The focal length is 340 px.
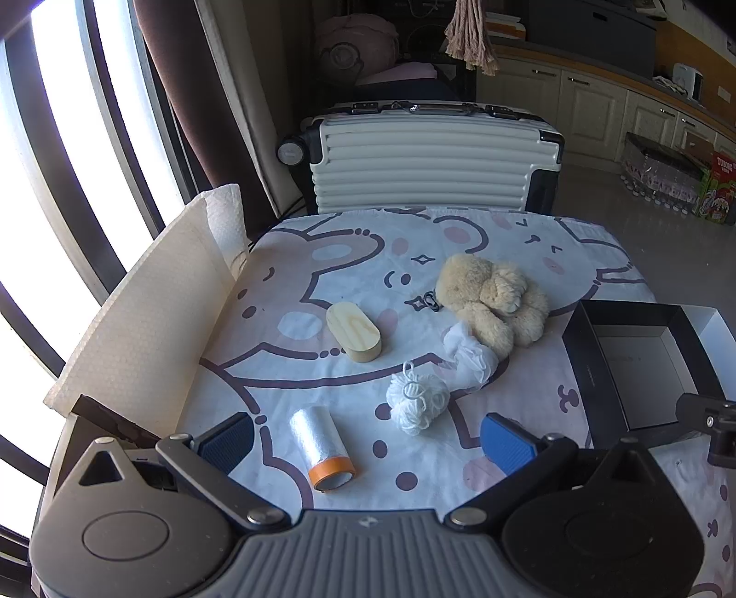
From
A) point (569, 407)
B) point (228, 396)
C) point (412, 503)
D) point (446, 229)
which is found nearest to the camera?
point (412, 503)

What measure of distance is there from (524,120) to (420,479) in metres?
0.661

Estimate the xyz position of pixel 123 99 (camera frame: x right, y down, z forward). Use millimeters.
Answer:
(-417, -408, 368)

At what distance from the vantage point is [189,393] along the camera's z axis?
428mm

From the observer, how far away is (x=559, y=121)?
1.085 m

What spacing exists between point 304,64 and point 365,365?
2.502 feet

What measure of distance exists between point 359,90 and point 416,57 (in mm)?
489

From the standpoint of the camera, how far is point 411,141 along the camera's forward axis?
1.745ft

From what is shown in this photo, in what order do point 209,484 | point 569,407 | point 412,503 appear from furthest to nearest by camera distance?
point 569,407, point 412,503, point 209,484

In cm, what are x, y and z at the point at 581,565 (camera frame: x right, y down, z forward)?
(3.7, 3.9, 4.1)

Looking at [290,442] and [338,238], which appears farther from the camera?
[338,238]

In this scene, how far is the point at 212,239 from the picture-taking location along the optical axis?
0.513m

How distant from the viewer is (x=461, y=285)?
403mm

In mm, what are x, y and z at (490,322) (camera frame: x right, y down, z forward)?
(142, -18, 382)

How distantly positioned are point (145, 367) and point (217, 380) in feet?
0.335

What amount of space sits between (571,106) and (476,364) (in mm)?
1417

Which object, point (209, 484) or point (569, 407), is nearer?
point (209, 484)

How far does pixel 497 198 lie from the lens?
60.1 centimetres

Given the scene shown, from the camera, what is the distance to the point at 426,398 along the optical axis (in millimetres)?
333

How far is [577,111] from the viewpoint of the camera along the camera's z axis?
1025mm

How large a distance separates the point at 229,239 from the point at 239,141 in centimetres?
17.9

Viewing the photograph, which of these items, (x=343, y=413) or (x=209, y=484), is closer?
(x=209, y=484)

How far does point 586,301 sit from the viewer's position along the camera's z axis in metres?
0.358
